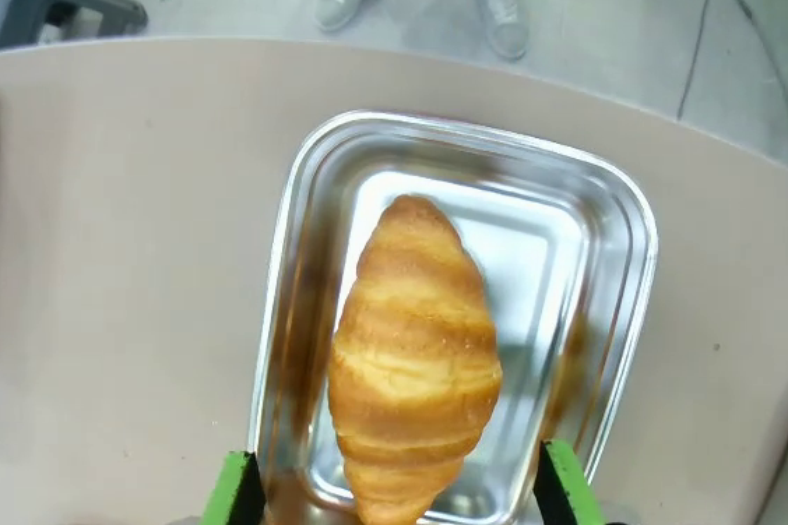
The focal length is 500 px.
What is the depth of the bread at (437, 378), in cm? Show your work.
Actual span ≈ 6.5 cm
Edges: (333, 345), (497, 397)
Span in pixels = √((497 - 333)² + (397 - 345)²) = 172 px
Depth = focal length × actual span / span in pixels = 500 × 6.5 / 172 = 18.9 cm
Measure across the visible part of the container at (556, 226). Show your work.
Actual span ≈ 12.8 cm
Edges: (262, 326), (616, 405)
Span in pixels = √((616 - 262)² + (405 - 326)²) = 363 px
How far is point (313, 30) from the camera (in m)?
1.031
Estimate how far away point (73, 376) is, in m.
0.257
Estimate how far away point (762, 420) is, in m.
0.205
